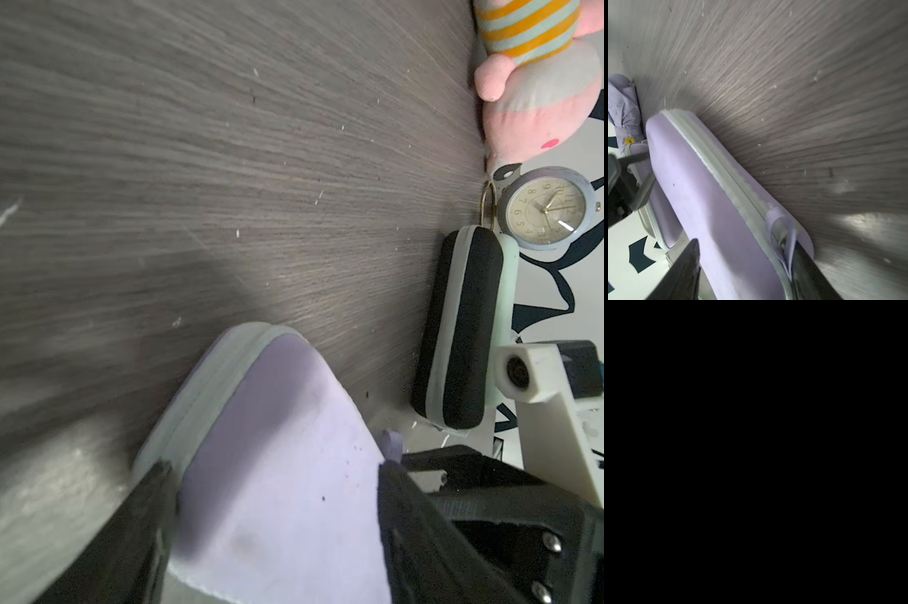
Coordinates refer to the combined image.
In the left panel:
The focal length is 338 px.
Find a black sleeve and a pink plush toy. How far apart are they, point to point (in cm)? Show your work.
Black sleeve: at (463, 324), depth ≈ 29.0 cm
Pink plush toy: at (532, 79), depth ≈ 31.4 cm
Gap across the image ≈ 22.5 cm
Depth gap = 31.4 - 29.0 = 2.4 cm
Total distance = sqrt(gap across the image^2 + depth gap^2) = sqrt(22.5^2 + 2.4^2) = 22.6 cm
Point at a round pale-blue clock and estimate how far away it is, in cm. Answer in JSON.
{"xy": [545, 209], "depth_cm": 37.8}
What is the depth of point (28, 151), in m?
0.09
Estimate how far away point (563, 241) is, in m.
0.38
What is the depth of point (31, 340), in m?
0.09
